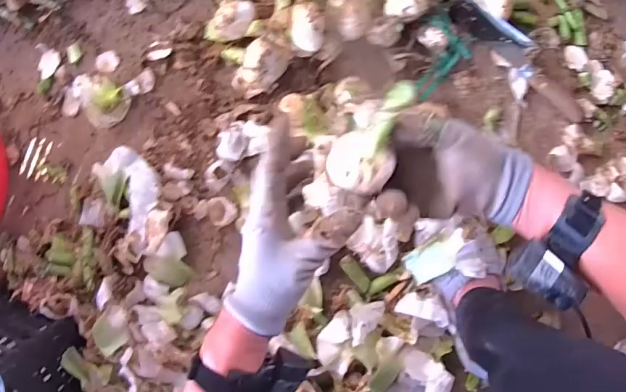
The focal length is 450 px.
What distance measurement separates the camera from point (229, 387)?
0.31 metres

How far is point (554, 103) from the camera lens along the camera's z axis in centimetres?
52.2

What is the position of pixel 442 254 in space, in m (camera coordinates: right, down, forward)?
(0.148, 0.067, 0.492)

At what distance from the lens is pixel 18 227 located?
21.11 inches

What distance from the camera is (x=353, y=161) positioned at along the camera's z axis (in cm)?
32.8

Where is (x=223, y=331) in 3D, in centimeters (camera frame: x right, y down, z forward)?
(-6.8, 10.1, 32.1)

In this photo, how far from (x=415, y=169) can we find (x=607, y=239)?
0.560 feet

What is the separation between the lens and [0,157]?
1.750 feet

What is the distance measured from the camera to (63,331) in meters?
0.48

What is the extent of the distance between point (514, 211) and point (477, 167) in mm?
52

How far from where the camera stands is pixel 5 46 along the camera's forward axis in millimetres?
540

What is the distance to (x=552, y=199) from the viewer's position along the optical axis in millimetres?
327

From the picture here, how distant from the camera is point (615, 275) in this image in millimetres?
294

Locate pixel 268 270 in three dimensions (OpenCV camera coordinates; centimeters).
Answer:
(-3.3, 5.3, 31.9)
